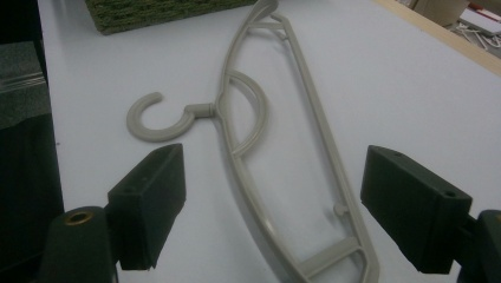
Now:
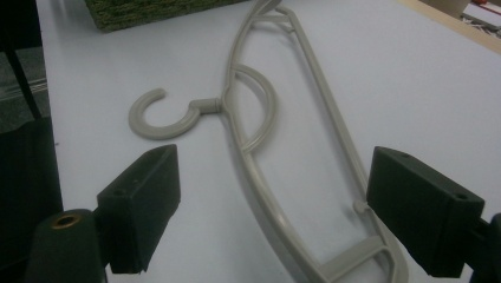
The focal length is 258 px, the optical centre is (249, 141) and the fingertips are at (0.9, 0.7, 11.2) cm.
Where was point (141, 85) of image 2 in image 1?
[138, 88]
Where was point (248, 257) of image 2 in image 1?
[235, 255]
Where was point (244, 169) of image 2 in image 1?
[234, 172]
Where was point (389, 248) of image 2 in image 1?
[363, 248]
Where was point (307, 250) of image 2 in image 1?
[289, 249]
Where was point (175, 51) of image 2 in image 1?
[172, 55]
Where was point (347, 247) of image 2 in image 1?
[326, 246]
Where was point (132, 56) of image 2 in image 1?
[131, 59]
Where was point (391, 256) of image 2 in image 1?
[365, 255]
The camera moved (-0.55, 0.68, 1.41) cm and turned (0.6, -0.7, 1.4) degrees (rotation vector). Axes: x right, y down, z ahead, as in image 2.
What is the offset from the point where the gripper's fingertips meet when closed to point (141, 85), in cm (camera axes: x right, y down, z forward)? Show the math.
Same point in image 1: (138, 88)
Lens distortion: small
Without the rotation = (138, 88) rotated by (-0.6, 0.7, -1.4) degrees = (141, 94)
Disparity in y = 94 - 85 = 9 px, too small to triangulate
Depth ~ 26.3 cm
Right of the camera ~ -11.2 cm
Down from the camera ~ -5.8 cm
Offset = (right, down, depth) - fingertips = (-11.2, -5.8, 26.3) - (0.9, 0.7, 11.2) = (-12.1, -6.5, 15.1) cm
Between the fingers? no
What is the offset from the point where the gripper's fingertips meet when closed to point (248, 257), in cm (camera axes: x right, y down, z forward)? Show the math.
Same point in image 1: (235, 255)
Lens distortion: small
Without the rotation = (235, 255) rotated by (-0.6, 0.7, -1.4) degrees = (241, 258)
Disparity in x = 241 - 248 = -7 px, too small to triangulate
Depth ~ 16.6 cm
Right of the camera = (x - centre x) * depth / focal length = (248 - 249) * 16.6 / 258 = -0.1 cm
Down from the camera = (y - centre y) * depth / focal length = (257 - 141) * 16.6 / 258 = 7.5 cm
Offset = (right, down, depth) - fingertips = (-0.1, 7.5, 16.6) - (0.9, 0.7, 11.2) = (-1.0, 6.8, 5.4) cm
Between the fingers? no
